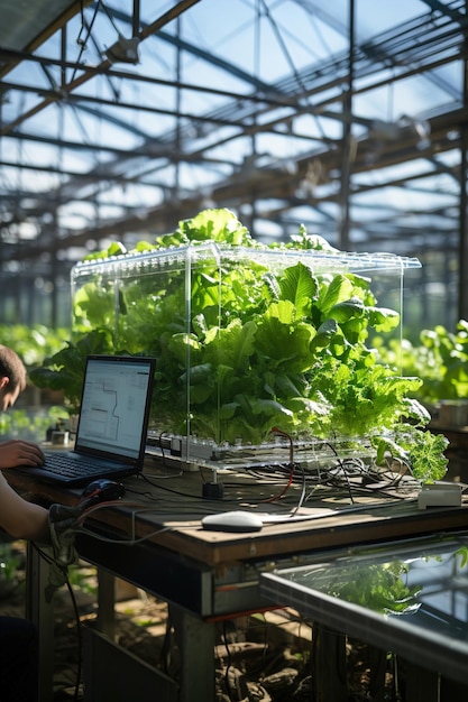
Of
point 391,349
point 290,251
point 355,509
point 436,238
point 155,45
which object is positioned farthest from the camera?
point 436,238

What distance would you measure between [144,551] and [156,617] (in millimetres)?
1891

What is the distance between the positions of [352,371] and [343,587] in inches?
30.4

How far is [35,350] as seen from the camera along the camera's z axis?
6.04 m

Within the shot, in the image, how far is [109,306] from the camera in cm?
257

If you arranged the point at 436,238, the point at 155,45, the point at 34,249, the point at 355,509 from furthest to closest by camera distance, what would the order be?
1. the point at 34,249
2. the point at 436,238
3. the point at 155,45
4. the point at 355,509

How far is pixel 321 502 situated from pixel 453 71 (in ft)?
15.6

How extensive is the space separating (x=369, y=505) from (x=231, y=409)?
370mm

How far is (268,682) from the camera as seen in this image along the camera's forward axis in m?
2.55

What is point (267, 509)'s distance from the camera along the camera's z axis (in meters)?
1.64

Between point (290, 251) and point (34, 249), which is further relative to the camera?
point (34, 249)

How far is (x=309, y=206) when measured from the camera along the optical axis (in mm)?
9797

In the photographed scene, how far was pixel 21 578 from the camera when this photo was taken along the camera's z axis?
355cm

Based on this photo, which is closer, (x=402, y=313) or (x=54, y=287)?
(x=402, y=313)

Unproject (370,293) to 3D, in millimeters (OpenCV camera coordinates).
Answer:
(373, -158, 2217)

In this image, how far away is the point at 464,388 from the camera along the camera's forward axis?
3.24m

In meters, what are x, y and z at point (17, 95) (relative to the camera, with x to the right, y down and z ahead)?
(-2.01, -2.36, 7.52)

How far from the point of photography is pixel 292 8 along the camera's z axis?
5.97 meters

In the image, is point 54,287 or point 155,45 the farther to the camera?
point 54,287

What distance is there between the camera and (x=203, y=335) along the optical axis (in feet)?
6.53

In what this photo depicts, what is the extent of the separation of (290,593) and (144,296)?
1274mm

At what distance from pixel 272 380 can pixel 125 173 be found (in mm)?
7703

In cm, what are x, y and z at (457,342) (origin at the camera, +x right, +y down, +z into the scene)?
(84, -3, 305)
